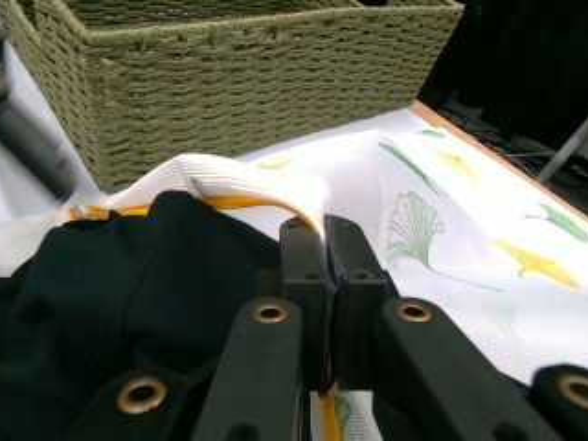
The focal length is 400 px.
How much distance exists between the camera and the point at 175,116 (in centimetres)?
27.6

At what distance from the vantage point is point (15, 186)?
0.27 meters

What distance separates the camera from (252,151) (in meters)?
0.36

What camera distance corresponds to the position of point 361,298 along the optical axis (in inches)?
3.13

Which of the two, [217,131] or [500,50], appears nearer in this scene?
[217,131]

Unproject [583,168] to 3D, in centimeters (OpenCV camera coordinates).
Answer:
(122.5, -22.2, 171.7)

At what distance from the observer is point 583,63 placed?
1.63m

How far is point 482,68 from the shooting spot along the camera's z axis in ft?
6.31

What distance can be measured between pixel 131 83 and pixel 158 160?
0.225ft

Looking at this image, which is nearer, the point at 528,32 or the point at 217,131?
the point at 217,131

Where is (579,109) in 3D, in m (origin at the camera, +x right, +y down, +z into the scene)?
(1.202, -0.469, 1.705)

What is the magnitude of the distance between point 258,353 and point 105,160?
0.25m

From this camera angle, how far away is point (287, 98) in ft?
1.11

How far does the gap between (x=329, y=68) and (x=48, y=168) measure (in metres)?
0.26

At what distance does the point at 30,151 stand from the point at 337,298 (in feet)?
0.44

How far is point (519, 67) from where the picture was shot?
71.01 inches

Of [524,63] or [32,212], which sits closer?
[32,212]

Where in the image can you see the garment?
(105, 276)

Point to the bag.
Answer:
[462,221]
